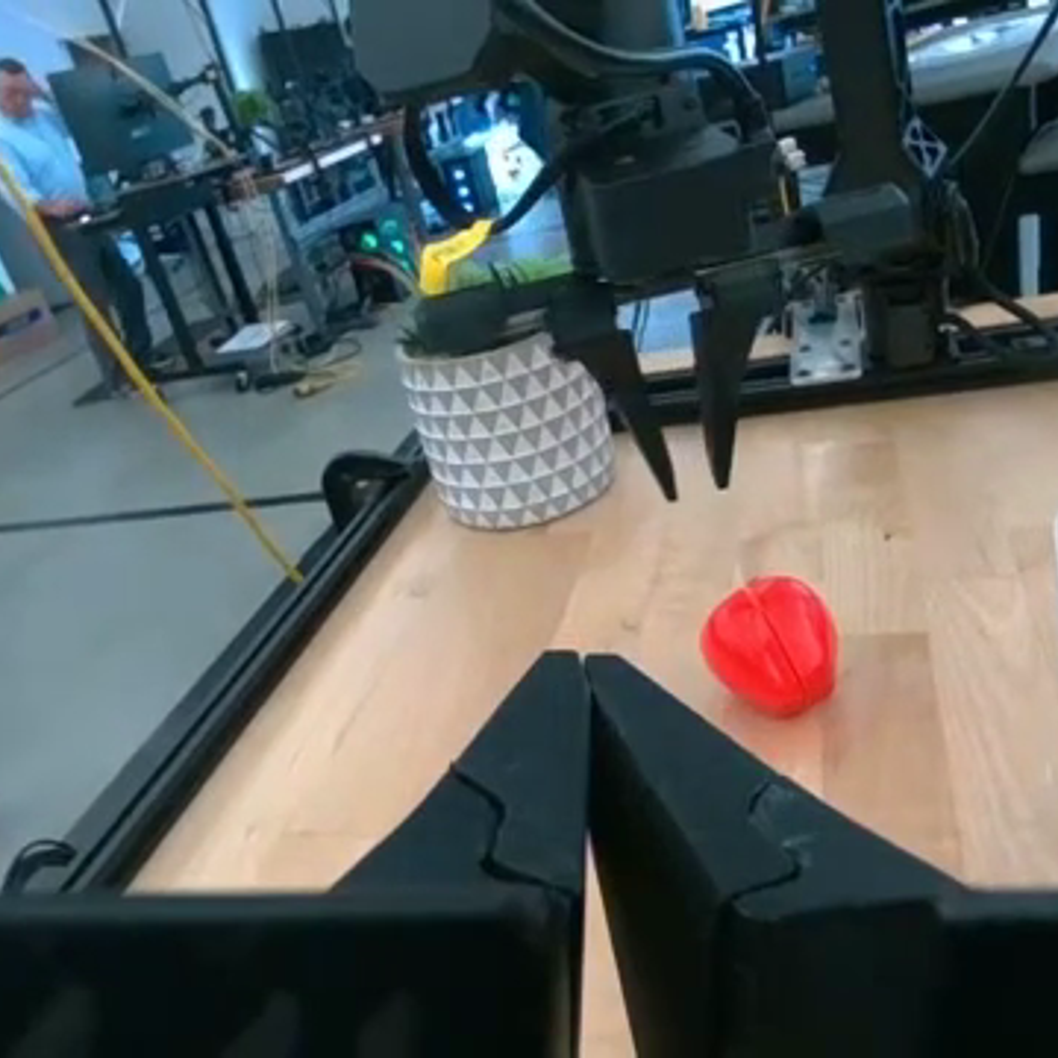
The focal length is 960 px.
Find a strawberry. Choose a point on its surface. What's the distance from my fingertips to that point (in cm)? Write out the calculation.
Where the fingertips would meet: pixel (592, 704), depth ~ 11.0 cm
Strawberry: pixel (768, 639), depth ~ 40.7 cm
Forward = object depth - fingertip depth = 40.7 - 11.0 = 29.7 cm
Right of the fingertips ~ 10.3 cm
Down from the fingertips ~ 2.4 cm
Straight-line distance = sqrt(forward**2 + right**2 + down**2) = sqrt(29.7**2 + 10.3**2 + 2.4**2) = 31.5 cm
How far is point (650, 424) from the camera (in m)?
0.361
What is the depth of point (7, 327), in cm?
589.4
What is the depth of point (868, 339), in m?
0.687
